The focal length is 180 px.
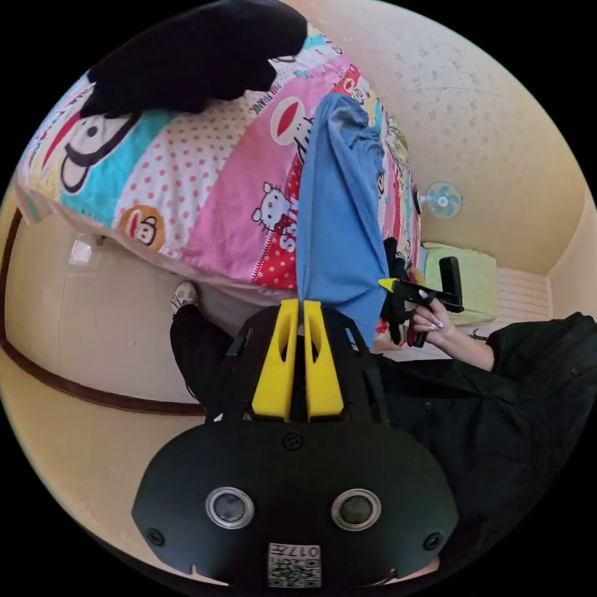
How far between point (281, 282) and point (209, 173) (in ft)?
0.81

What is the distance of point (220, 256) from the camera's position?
277 mm

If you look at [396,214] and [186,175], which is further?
[396,214]

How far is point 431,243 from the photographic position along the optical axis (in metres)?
1.99

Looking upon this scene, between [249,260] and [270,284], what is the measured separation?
0.07 m

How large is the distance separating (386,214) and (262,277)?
2.496ft

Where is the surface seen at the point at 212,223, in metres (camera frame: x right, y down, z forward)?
(-0.143, -0.129, 0.241)

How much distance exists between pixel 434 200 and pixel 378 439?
1.96 m

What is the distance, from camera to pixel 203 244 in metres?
0.25

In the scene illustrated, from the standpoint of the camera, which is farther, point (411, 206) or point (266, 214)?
point (411, 206)

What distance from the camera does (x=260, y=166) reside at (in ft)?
0.88

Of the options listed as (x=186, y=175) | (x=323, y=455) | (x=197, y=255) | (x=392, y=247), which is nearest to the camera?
(x=323, y=455)

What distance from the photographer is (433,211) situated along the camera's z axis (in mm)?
1262

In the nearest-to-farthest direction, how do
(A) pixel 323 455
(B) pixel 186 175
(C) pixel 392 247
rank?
(A) pixel 323 455 → (B) pixel 186 175 → (C) pixel 392 247

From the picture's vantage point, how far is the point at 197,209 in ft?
0.71

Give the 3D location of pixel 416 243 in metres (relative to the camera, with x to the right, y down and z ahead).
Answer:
(1.006, -0.542, 1.308)

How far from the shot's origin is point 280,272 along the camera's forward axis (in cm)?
35.6

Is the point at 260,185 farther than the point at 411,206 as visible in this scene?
No

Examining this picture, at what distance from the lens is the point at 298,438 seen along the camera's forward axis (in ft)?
0.16

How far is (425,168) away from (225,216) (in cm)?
195.2

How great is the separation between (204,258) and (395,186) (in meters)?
1.15

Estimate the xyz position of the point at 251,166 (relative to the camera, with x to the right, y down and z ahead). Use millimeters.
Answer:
(-95, -256, 256)

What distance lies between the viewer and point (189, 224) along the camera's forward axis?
8.60 inches
